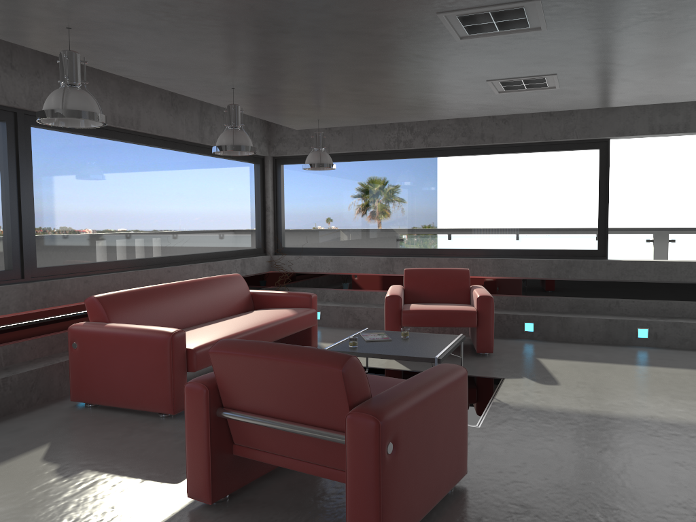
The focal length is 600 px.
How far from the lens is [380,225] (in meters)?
8.66

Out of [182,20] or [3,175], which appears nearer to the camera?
[182,20]

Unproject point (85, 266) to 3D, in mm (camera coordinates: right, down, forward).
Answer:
(-2567, 50, 5891)

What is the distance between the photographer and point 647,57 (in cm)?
438

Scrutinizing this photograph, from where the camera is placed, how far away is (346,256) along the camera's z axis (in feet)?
28.6

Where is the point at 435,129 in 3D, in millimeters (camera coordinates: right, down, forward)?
(1173, -1766, 8094)

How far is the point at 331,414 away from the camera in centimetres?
272

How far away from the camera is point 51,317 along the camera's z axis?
17.8 ft

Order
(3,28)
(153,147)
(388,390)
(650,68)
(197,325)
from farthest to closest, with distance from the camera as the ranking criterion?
(153,147) > (197,325) > (650,68) > (3,28) > (388,390)

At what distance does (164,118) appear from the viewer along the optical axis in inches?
268

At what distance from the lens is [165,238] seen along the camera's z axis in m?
7.09

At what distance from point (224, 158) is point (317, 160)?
6.36 feet

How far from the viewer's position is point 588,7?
3341mm

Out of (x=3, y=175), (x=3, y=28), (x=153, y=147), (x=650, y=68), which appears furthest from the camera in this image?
(x=153, y=147)

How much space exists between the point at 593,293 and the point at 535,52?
414 centimetres

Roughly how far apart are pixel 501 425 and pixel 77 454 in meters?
2.87

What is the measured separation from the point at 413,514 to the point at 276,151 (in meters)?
6.96

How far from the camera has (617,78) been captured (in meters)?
5.03

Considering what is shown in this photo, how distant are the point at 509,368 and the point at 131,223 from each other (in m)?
4.26

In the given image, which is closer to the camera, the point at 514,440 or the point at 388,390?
the point at 388,390

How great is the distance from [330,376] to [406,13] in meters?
2.09

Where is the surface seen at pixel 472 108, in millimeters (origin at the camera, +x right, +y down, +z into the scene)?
(1306, -1598, 6312)

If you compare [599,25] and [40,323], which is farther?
[40,323]
